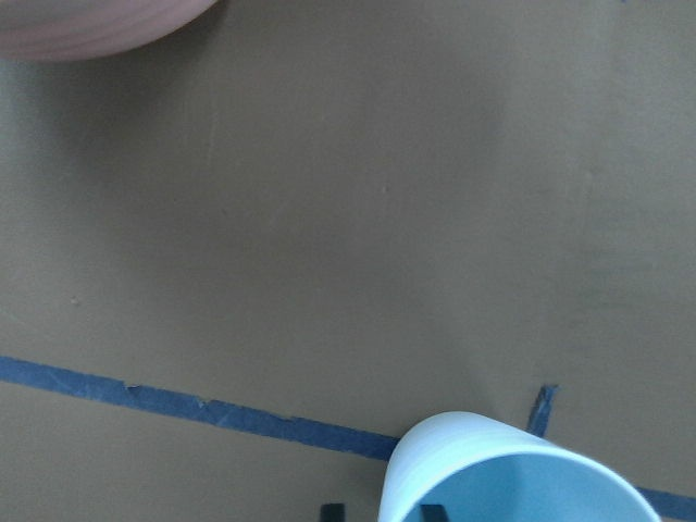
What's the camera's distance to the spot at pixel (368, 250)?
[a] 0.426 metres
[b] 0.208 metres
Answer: b
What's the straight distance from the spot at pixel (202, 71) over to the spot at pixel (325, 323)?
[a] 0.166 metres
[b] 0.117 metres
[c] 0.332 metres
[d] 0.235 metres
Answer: b
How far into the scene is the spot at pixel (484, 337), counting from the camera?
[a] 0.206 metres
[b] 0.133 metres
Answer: a
